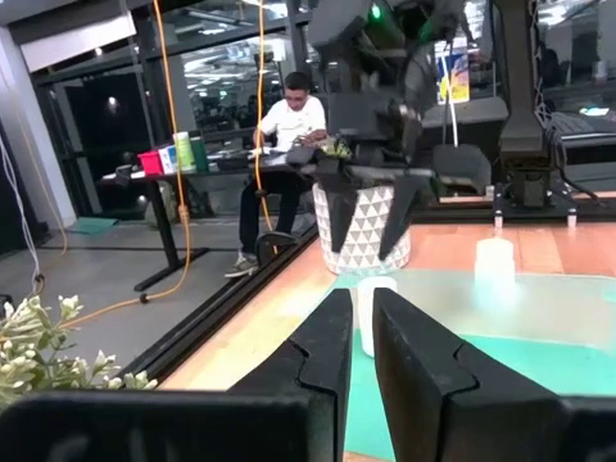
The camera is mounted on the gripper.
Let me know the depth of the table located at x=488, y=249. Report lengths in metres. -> 0.439 metres.
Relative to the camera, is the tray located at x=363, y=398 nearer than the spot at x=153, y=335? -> Yes.
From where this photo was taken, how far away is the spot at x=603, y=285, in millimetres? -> 344 millimetres.
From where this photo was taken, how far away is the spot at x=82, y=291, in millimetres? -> 2878 millimetres.
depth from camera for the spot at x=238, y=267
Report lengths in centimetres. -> 286.5 centimetres.
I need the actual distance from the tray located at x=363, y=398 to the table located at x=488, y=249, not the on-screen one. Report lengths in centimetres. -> 20.9 centimetres.
